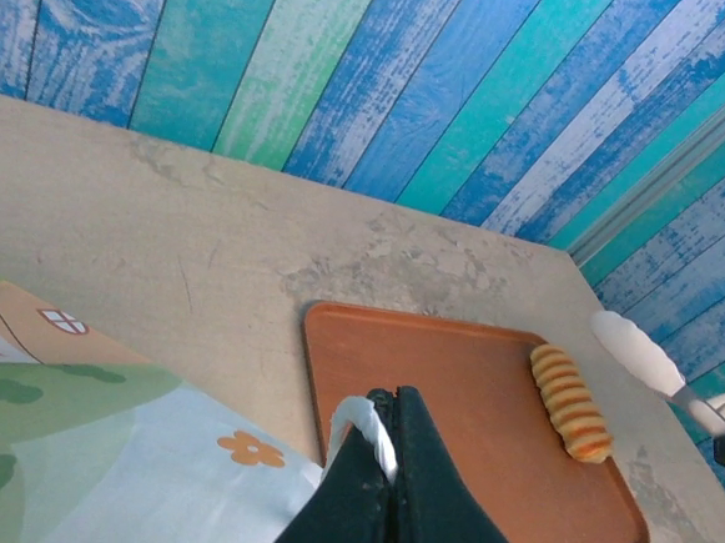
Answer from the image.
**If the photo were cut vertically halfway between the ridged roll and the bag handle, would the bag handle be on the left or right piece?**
left

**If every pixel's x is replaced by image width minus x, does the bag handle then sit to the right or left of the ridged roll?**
right

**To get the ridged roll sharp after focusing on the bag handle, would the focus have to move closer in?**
no

